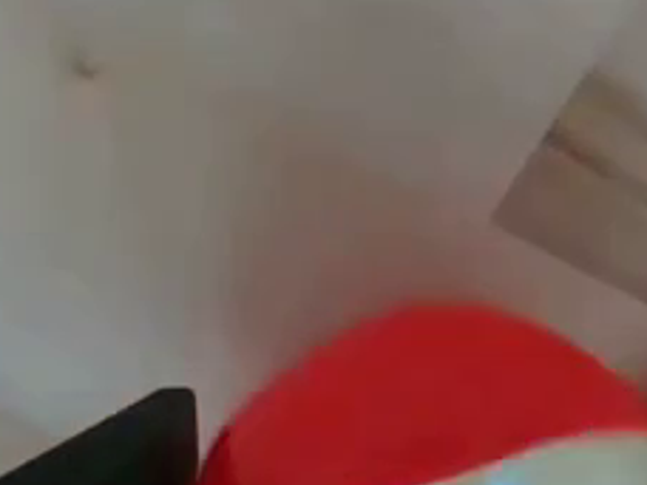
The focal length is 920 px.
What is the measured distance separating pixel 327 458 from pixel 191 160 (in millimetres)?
39

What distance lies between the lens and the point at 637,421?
0.094 meters

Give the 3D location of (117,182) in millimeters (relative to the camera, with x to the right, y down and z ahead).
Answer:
(-24, -7, 110)

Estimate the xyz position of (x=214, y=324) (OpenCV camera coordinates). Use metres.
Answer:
(-0.014, 0.011, 0.119)

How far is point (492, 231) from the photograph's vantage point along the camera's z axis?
11.8cm

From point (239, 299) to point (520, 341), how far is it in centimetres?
3.6

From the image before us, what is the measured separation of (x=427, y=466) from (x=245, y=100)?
46mm

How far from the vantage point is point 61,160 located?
4.25 inches

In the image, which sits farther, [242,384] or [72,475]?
[242,384]

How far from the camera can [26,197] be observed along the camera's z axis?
10.9cm

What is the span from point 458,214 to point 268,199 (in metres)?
0.024

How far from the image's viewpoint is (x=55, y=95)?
4.13 inches

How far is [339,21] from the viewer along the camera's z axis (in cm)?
10.5

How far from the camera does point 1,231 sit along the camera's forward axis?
111mm

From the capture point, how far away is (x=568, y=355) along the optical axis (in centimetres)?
10.0

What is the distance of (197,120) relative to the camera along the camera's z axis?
0.354 ft

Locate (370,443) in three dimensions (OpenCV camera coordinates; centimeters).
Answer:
(0.5, 2.1, 9.3)

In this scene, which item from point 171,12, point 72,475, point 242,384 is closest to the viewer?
point 72,475

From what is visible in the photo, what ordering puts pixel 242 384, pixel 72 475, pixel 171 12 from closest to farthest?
pixel 72 475, pixel 171 12, pixel 242 384

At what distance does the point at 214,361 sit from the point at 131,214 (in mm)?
23

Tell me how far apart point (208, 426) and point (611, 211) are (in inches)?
2.37

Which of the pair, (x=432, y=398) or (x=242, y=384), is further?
(x=242, y=384)

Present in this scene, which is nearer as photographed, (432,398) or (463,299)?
(432,398)
